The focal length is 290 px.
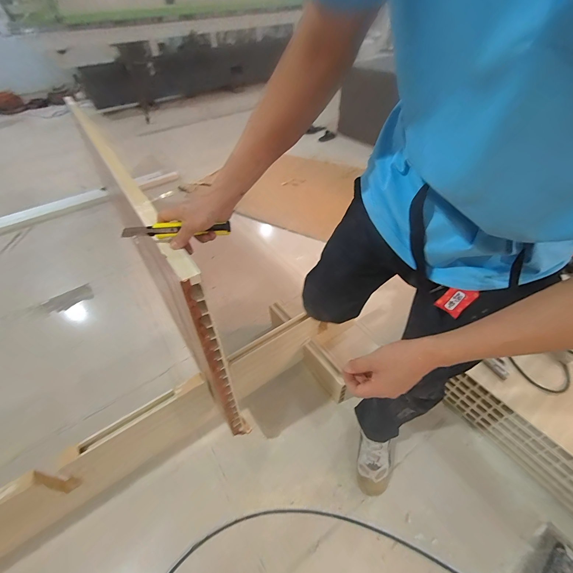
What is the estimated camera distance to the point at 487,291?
0.50m

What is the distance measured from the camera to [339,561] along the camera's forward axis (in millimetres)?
828

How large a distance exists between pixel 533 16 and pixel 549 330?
0.28 m

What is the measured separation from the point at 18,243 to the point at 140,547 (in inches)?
87.57

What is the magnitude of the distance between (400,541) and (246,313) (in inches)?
41.19

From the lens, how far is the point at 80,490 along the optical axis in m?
0.85

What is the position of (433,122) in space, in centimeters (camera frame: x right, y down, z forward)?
(15.6, -17.5, 30.4)

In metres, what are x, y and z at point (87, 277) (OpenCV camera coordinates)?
(-1.358, -0.062, 1.953)

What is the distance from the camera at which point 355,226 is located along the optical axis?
1.972 ft

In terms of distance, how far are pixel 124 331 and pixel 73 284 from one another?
0.74 metres

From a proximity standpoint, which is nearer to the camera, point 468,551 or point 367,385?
point 367,385

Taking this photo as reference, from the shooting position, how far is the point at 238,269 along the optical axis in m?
1.74

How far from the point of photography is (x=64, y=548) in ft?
2.79

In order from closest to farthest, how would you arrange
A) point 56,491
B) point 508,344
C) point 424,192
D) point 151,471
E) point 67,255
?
point 508,344, point 424,192, point 56,491, point 151,471, point 67,255

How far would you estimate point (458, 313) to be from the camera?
0.52 m

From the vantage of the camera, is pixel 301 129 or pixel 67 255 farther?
pixel 67 255

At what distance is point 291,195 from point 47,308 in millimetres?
1693

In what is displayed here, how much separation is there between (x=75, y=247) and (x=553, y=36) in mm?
2465

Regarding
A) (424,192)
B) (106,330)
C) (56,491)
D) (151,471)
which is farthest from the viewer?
(106,330)

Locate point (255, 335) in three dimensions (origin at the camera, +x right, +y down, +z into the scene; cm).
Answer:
(-15.0, 23.8, 138.1)

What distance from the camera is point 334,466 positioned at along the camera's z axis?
1.00m

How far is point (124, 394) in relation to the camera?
1.22m

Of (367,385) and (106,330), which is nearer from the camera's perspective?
(367,385)
